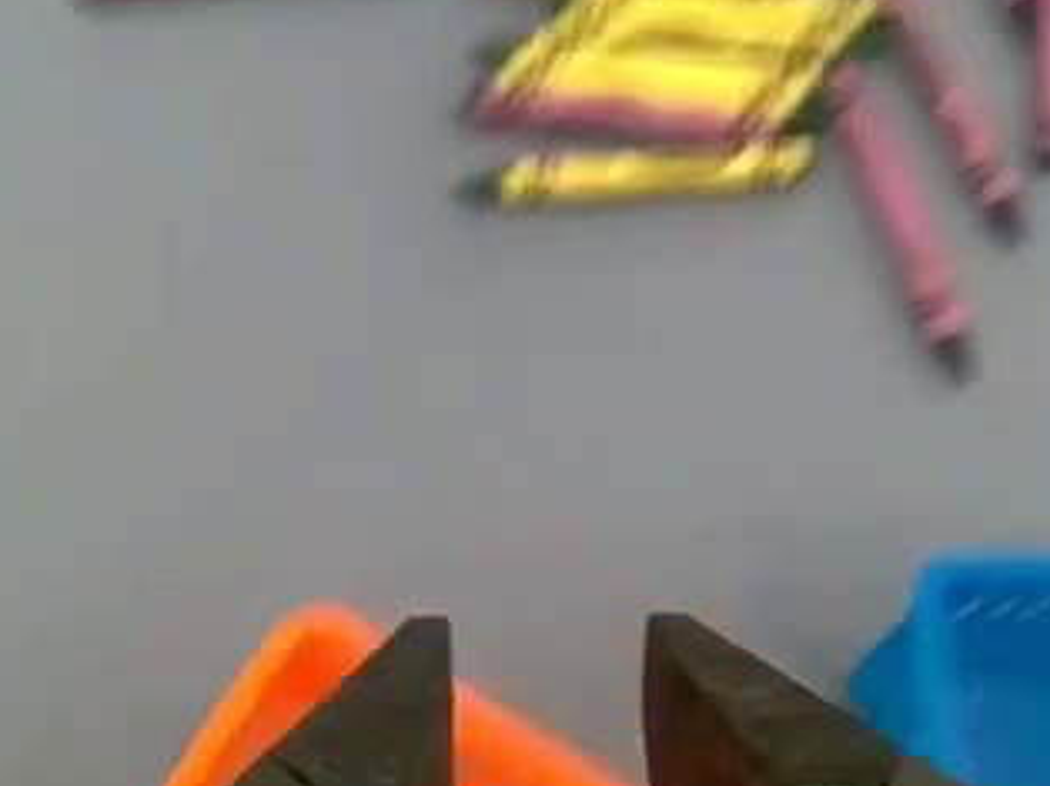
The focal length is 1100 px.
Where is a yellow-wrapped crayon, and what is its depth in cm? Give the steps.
Pixel: (593, 178)
Opposite edges: (462, 186), (806, 164)
Size in pixels = √((806 - 462)² + (186 - 164)²) = 345 px
Real size ≈ 8.7 cm
Distance from the camera = focal length × real size / size in pixels = 1100 × 8.7 / 345 = 27.7 cm
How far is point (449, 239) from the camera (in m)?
0.269
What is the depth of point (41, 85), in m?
0.270
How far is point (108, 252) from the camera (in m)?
0.260
